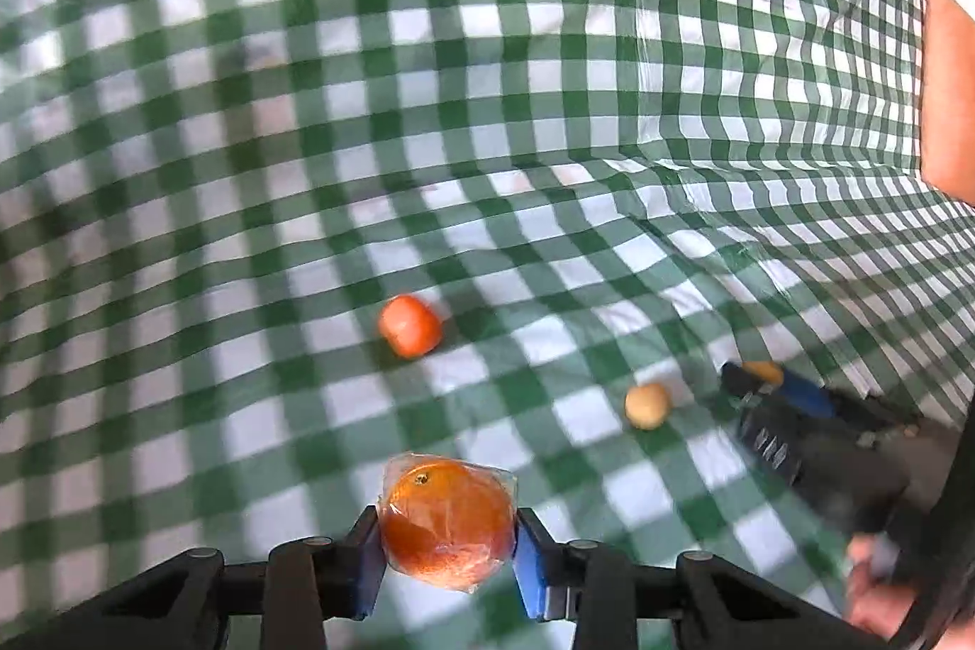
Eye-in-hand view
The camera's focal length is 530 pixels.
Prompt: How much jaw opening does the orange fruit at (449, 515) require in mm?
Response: 33mm

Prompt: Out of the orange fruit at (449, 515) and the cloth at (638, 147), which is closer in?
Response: The orange fruit

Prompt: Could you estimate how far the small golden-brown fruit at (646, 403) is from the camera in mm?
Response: 278mm

